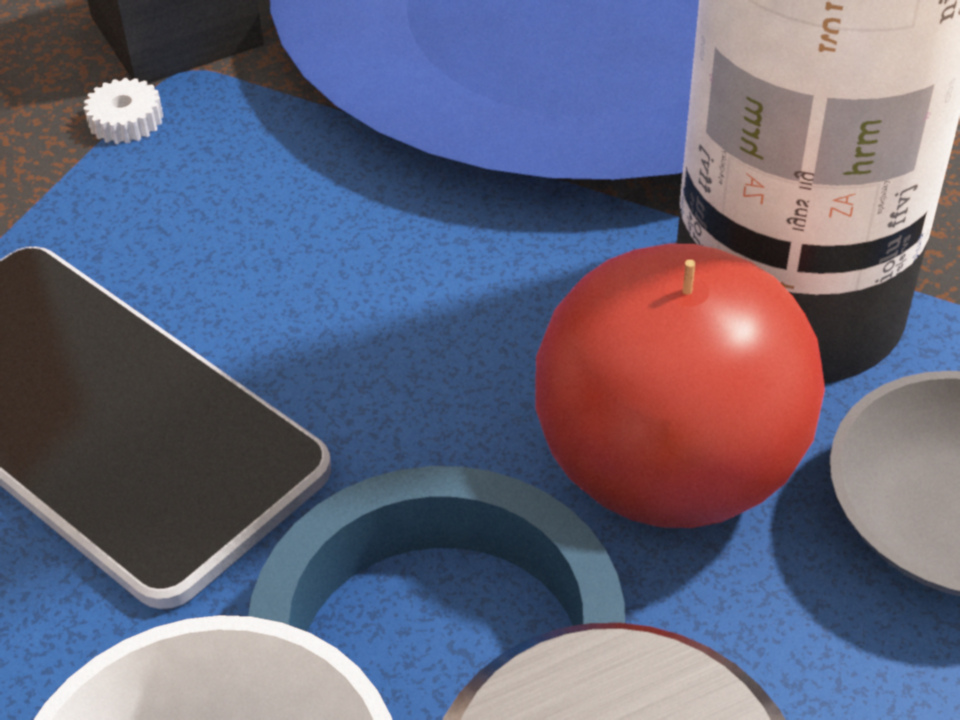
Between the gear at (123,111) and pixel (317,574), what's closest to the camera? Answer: Pixel (317,574)
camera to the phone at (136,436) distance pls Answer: Roughly 47.3 cm
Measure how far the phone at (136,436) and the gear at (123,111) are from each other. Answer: Roughly 15.6 cm
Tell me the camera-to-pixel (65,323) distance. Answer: Roughly 50.6 cm
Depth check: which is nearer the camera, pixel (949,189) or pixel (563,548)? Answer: Pixel (563,548)
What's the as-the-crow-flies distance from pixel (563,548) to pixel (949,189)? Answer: Roughly 22.1 cm
